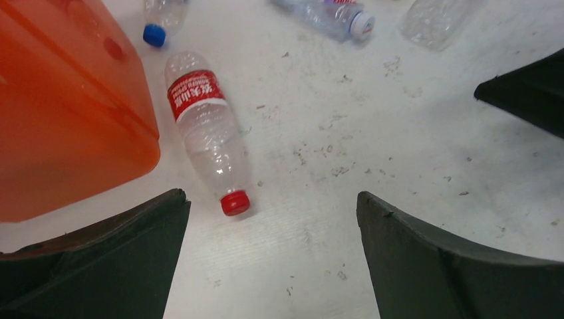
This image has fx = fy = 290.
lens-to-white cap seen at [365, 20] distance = 15.0 in
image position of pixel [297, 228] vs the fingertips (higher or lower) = Lower
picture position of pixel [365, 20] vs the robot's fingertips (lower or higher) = Higher
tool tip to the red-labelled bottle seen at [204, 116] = 8.9 in
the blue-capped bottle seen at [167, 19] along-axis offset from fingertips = 14.8 in
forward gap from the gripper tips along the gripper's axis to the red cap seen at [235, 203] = 3.4 in
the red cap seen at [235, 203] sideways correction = Left: 1.8 in
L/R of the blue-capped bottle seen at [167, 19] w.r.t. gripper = Left
